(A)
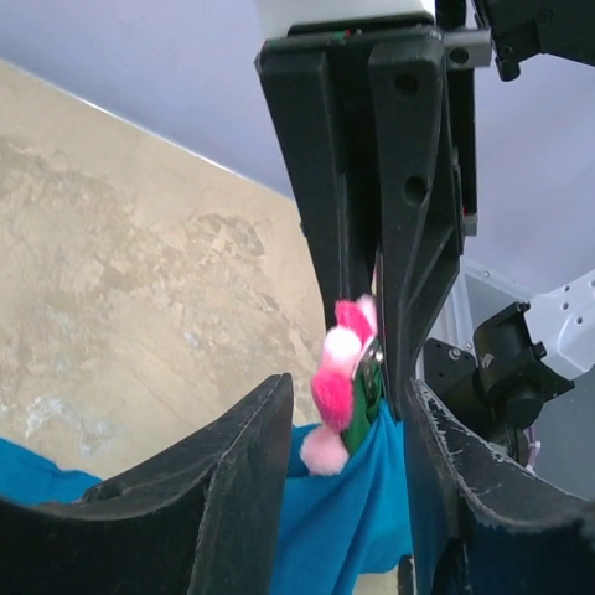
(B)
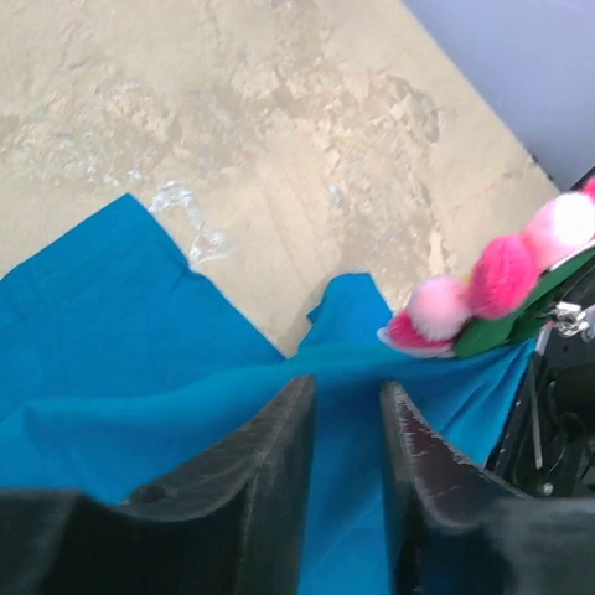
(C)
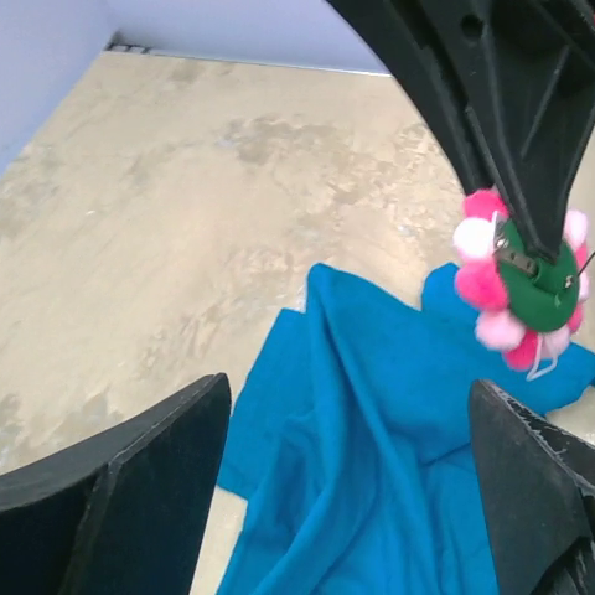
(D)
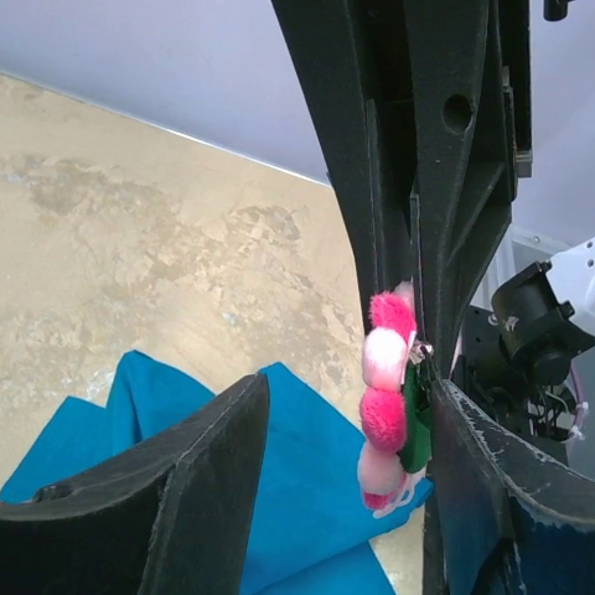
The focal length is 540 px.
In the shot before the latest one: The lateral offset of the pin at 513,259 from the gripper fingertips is 5.5 centimeters to the right.
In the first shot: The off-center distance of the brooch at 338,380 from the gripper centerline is 0.4 centimeters to the left.
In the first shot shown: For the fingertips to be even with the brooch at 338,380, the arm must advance 1.1 centimeters.
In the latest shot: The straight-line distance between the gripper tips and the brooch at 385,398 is 1.3 centimeters.
